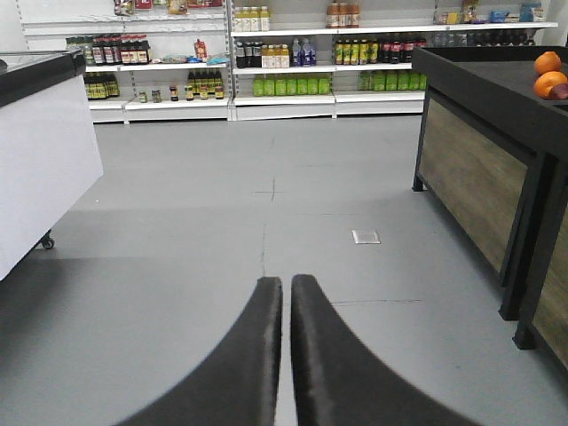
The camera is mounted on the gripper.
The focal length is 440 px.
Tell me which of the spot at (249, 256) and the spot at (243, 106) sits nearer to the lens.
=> the spot at (249, 256)
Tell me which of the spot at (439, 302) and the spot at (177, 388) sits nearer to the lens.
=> the spot at (177, 388)
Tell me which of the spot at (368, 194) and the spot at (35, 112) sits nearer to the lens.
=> the spot at (35, 112)
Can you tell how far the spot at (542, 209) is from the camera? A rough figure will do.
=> 1.3 m, roughly.
